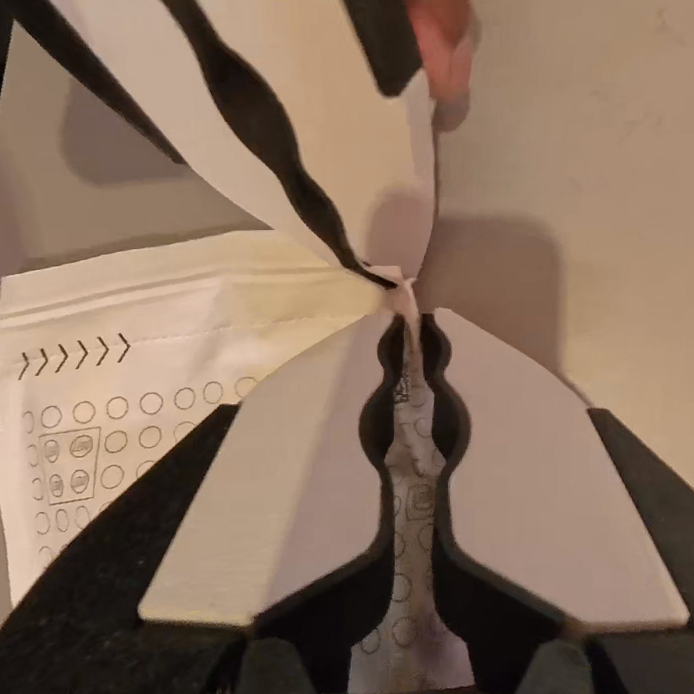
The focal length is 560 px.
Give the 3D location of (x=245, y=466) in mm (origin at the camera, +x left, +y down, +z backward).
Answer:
(14, 18, -85)

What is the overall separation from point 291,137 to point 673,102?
101 millimetres

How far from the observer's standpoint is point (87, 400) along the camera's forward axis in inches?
7.03

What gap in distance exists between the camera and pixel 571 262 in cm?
14.3

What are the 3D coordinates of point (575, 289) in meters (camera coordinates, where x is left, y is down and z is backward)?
(-0.061, -0.015, -0.142)

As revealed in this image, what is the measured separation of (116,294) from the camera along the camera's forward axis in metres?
0.181

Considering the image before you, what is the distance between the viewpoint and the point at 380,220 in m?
0.122

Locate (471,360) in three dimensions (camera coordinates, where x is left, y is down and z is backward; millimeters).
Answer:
(-25, 3, -105)

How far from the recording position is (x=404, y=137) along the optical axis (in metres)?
0.104

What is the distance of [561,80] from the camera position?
0.481 ft

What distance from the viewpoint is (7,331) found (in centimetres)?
19.0

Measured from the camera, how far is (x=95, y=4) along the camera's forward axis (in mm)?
112

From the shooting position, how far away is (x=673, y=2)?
0.457ft
